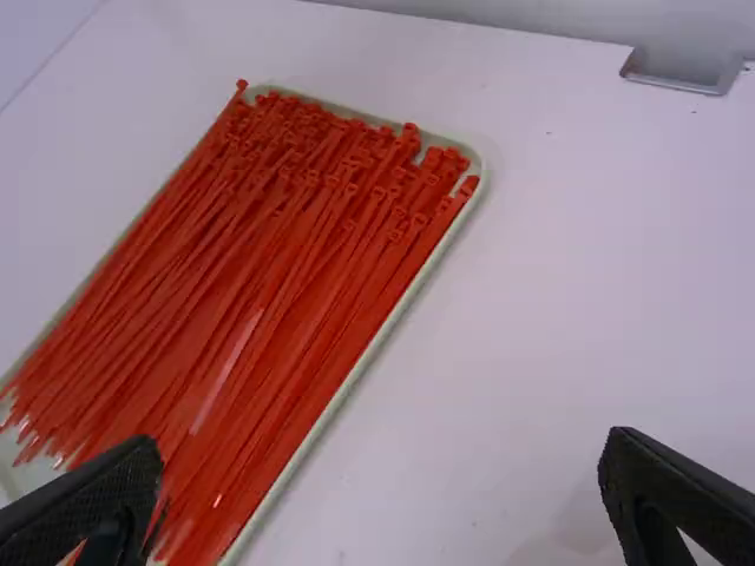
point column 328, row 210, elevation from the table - 0.016 metres
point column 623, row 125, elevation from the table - 0.000 metres
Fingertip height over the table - 0.160 metres
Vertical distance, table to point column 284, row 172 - 0.015 metres
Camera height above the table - 0.255 metres
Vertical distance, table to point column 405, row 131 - 0.017 metres
